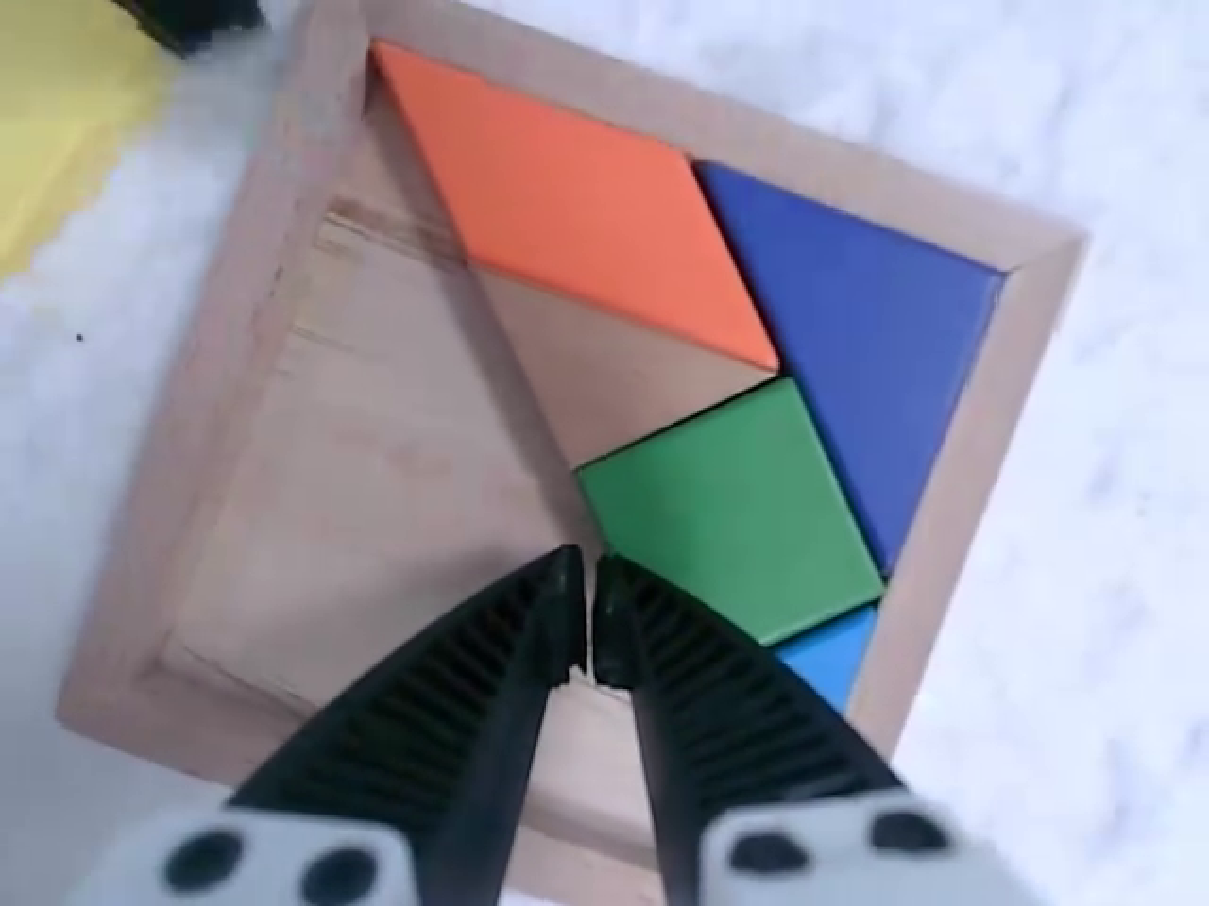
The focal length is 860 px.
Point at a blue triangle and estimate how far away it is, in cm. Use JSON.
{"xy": [860, 321], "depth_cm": 12.6}
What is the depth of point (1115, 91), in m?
0.13
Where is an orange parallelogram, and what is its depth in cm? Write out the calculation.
Position in the image: (569, 199)
Edges: (546, 288), (607, 125)
Size in the image = √((607 − 546)² + (288 − 125)²) = 174 px
Physical size ≈ 2.5 cm
Depth = focal length × physical size ÷ size in the image = 860 × 2.5 ÷ 174 = 12.4 cm
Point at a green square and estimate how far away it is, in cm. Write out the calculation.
Position in the image: (737, 499)
Edges: (682, 420), (779, 640)
Size in the image = √((779 − 682)² + (640 − 420)²) = 240 px
Physical size ≈ 3.5 cm
Depth = focal length × physical size ÷ size in the image = 860 × 3.5 ÷ 240 = 12.5 cm
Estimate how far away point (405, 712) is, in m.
0.09
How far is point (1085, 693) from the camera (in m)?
0.14
